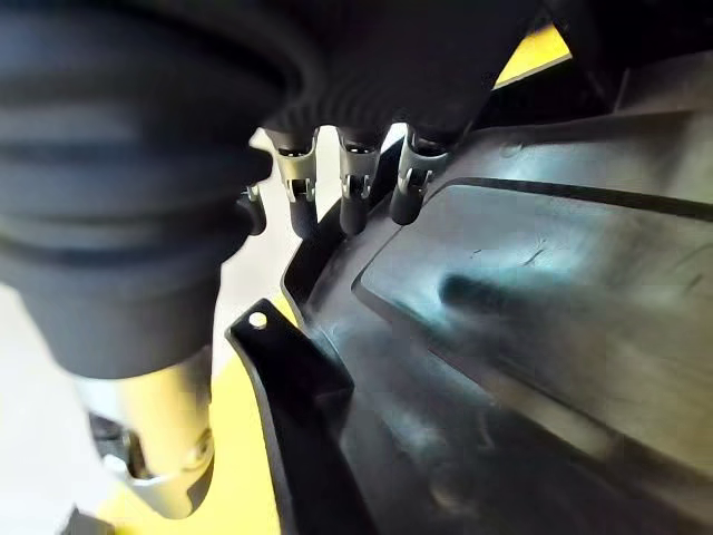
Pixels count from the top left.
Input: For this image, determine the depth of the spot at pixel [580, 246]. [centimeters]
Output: Roughly 13.0 cm.
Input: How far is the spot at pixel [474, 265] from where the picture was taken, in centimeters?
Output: About 16.2 cm.
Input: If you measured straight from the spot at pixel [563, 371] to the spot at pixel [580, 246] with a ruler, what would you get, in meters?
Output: 0.049 m or so.
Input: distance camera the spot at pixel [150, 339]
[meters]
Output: Roughly 0.065 m.
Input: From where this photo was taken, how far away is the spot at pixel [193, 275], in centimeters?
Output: The camera is 6.1 cm from the spot at pixel [193, 275].
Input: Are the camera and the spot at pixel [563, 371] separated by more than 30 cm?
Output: no
